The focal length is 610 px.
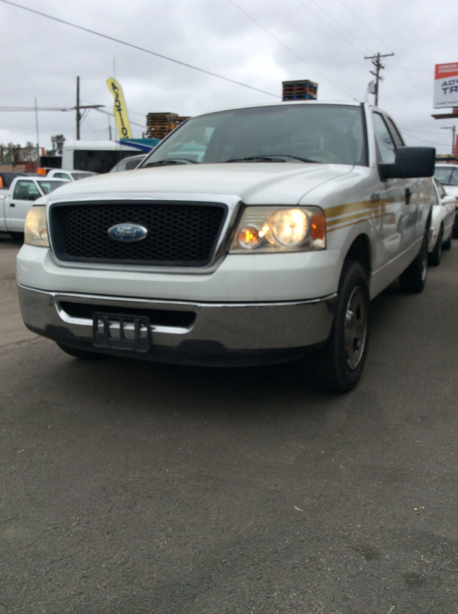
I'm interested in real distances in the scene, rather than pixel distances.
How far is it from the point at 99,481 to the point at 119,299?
3.00 ft

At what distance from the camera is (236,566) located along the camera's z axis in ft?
6.90

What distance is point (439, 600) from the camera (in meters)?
1.94

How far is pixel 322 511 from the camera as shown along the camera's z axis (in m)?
2.45

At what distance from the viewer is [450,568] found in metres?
2.09

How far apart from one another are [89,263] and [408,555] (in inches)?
82.7

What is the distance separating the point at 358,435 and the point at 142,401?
4.16ft

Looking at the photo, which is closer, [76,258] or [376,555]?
[376,555]

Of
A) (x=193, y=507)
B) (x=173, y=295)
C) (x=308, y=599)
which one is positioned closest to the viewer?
(x=308, y=599)

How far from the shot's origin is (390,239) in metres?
4.53

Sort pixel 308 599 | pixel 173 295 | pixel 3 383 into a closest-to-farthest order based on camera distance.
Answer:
pixel 308 599
pixel 173 295
pixel 3 383

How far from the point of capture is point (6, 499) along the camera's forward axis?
100 inches

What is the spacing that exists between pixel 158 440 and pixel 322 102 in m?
2.87

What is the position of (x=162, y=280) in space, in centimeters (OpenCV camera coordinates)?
(-33, -13, 300)

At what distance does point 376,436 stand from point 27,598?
1.87m

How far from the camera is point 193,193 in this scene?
3.04m

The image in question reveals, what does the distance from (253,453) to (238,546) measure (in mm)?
760

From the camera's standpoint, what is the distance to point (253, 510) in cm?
246

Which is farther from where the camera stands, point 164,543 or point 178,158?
point 178,158

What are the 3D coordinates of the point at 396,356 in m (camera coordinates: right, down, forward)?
(1.26, 0.37, 4.56)

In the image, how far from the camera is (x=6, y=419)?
3.35 metres

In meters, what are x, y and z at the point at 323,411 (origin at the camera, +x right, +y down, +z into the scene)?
(0.54, 0.59, 3.46)

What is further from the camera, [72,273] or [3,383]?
[3,383]
